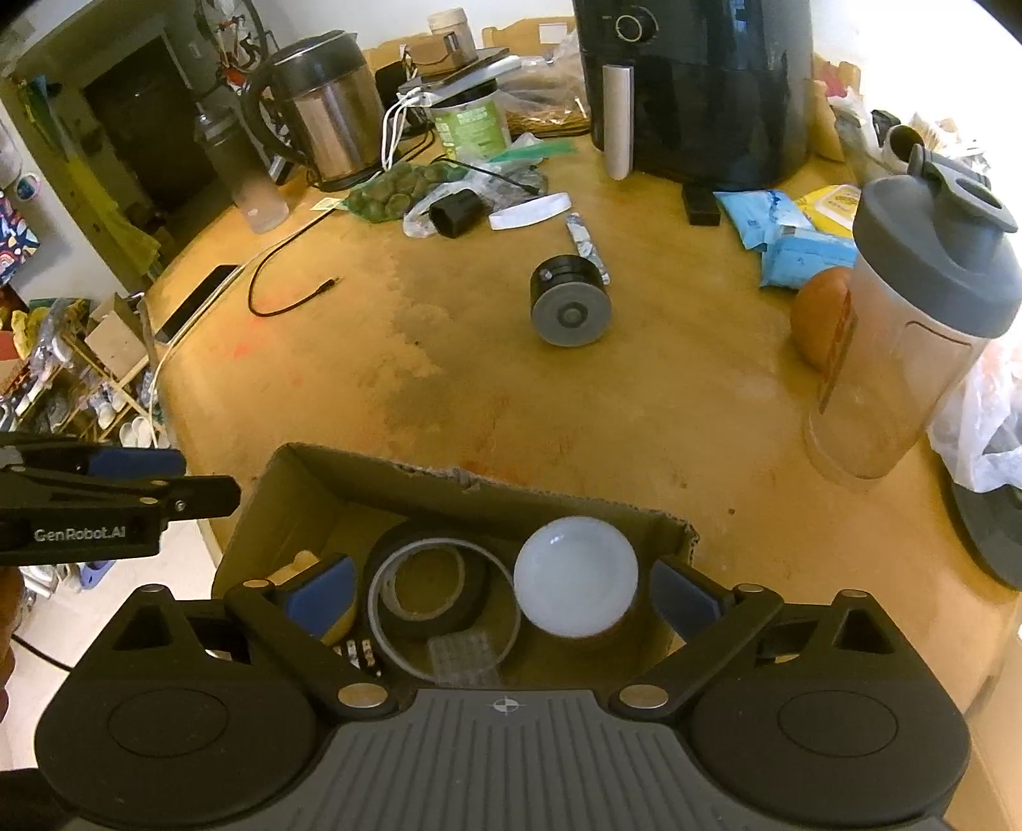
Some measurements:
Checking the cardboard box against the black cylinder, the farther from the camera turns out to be the black cylinder.
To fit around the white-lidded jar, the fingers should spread 5.4 centimetres.
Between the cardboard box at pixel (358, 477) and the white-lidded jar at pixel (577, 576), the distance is 14.2 centimetres.
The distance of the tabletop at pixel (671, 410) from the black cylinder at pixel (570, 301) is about 10.2 centimetres.
